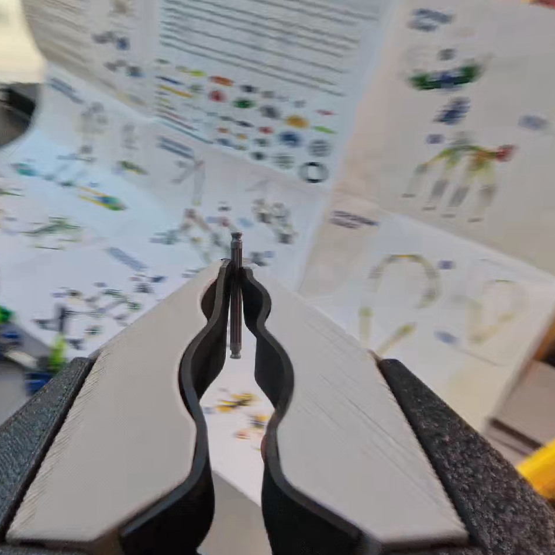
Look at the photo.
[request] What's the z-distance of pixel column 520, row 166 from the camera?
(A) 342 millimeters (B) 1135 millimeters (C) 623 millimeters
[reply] (A)
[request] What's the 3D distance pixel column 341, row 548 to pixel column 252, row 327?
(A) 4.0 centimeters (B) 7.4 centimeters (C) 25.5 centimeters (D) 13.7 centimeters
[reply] (B)
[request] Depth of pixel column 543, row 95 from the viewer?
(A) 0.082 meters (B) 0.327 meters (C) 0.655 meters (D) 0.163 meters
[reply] (B)
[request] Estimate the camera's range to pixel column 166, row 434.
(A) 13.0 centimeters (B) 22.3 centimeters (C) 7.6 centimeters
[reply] (C)
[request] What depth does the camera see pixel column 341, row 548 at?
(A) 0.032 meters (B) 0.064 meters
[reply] (B)
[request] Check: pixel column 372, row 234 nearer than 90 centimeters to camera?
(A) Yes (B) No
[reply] (A)
